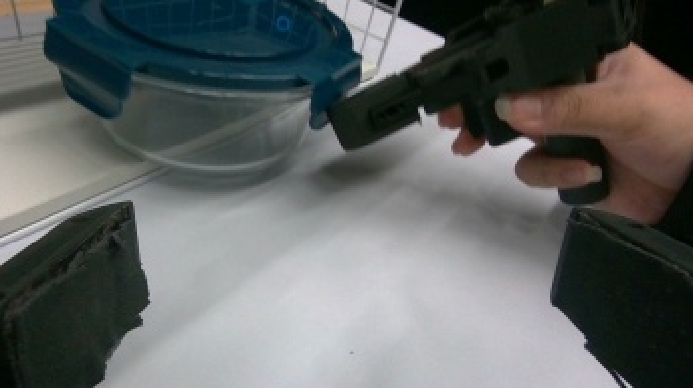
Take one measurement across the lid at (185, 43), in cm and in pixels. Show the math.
True size ~ 14.8 cm
Edges: (46, 37), (355, 51)
Apparent size = sqrt((355 - 46)**2 + (51 - 37)**2) = 309 px
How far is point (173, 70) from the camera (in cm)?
17.9
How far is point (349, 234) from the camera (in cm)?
23.8
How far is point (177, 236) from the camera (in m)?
0.212
